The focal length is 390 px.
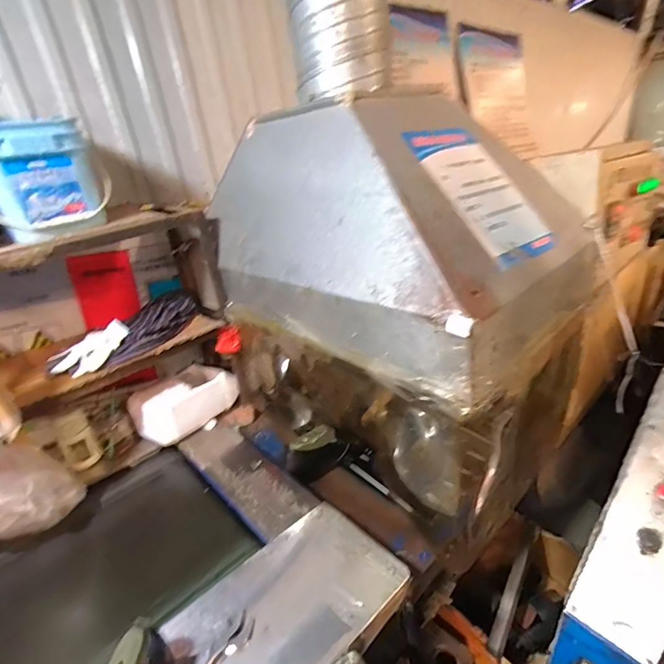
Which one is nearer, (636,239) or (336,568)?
(336,568)

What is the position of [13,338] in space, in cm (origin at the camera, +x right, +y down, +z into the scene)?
(-75.8, 1.5, 92.8)

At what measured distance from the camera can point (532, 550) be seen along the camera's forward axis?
1.071m

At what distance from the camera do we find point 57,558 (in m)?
0.765

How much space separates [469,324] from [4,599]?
0.946 meters

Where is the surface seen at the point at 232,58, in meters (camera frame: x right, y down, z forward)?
(-0.304, -0.834, 1.191)

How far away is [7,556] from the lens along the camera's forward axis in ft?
2.565

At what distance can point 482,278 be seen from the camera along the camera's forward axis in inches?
22.63

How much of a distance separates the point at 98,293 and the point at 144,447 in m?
0.448

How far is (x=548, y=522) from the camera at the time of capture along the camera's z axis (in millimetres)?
1283

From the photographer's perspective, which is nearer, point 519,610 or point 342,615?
point 342,615

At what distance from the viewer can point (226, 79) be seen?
1196 millimetres

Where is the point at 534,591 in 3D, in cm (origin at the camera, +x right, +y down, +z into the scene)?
(51.4, 65.8, 98.9)

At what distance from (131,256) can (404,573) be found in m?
1.016

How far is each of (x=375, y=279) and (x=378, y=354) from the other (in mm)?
135

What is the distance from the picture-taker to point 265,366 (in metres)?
1.155

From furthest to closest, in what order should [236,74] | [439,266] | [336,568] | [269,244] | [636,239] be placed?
[236,74]
[636,239]
[269,244]
[336,568]
[439,266]

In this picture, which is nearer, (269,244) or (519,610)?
(269,244)

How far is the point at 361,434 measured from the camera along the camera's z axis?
109.2 cm

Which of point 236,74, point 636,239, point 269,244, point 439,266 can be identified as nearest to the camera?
point 439,266

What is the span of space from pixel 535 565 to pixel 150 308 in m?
1.245

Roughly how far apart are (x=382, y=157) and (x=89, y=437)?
952 mm

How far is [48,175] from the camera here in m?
0.733
